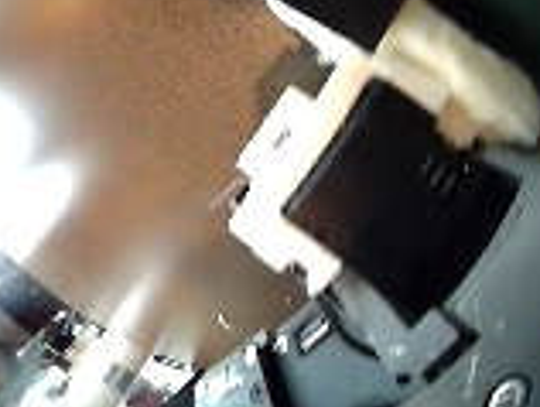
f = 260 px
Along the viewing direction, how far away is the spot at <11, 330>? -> 89.5 centimeters
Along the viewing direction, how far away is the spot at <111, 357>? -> 37.4 centimeters
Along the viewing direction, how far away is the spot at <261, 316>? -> 15.4 centimeters
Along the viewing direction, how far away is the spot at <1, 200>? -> 17.3 centimeters
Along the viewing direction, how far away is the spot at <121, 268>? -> 16.6 centimeters
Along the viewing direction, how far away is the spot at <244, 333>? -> 18.4 centimeters
